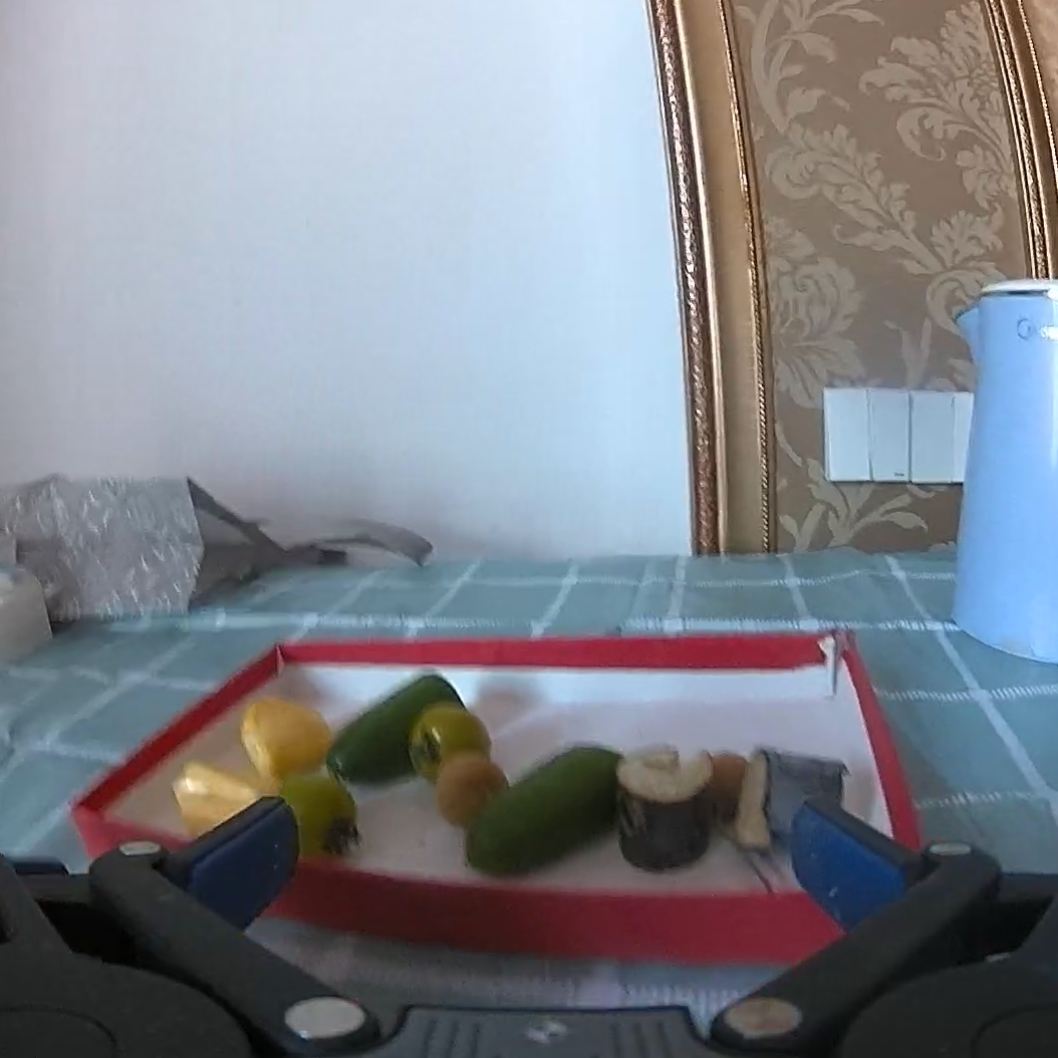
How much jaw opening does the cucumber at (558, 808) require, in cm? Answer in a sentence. For the cucumber at (558, 808), the width is 3.3 cm.
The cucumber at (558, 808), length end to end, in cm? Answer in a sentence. The maximum extent of the cucumber at (558, 808) is roughly 6.3 cm.
